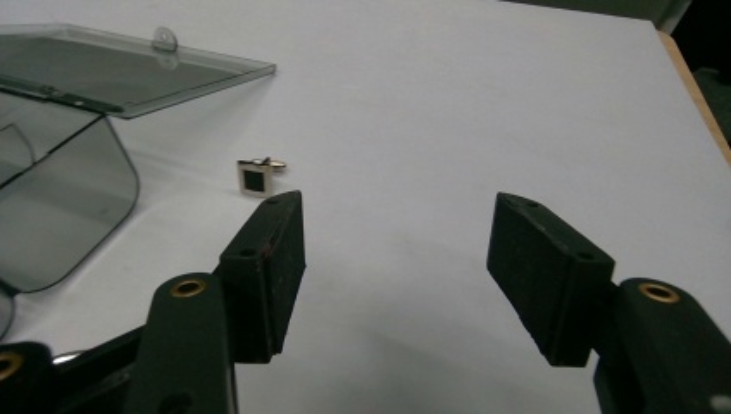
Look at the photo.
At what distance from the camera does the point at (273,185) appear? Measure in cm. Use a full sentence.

The range from the camera to the point at (273,185) is 17.9 centimetres.

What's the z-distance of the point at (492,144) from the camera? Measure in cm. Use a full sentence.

From the viewpoint of this photo, the point at (492,144) is 20.4 centimetres away.

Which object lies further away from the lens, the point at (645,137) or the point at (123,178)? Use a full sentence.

Of the point at (645,137) and the point at (123,178), the more remote from the camera is the point at (645,137).

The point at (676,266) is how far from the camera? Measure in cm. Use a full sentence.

As far as I can tell, the point at (676,266) is 15.4 centimetres from the camera.

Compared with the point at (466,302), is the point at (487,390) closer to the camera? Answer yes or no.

Yes

